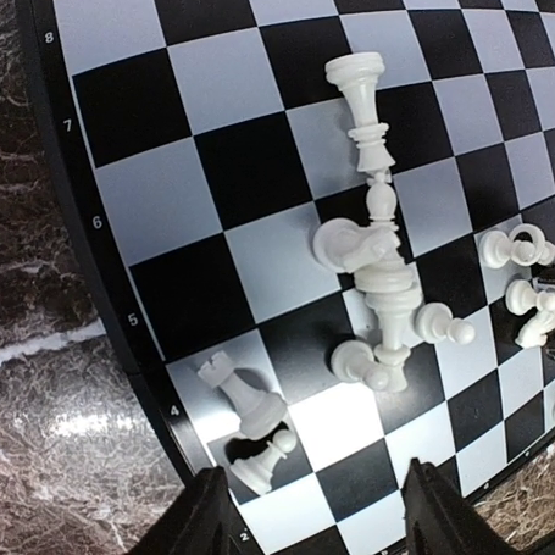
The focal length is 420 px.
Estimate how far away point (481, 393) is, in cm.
17.3
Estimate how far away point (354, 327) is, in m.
0.15
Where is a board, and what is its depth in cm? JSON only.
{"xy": [194, 122], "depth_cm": 12.2}
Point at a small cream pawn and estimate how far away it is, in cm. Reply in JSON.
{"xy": [436, 323], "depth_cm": 14.9}
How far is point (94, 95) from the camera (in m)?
0.11
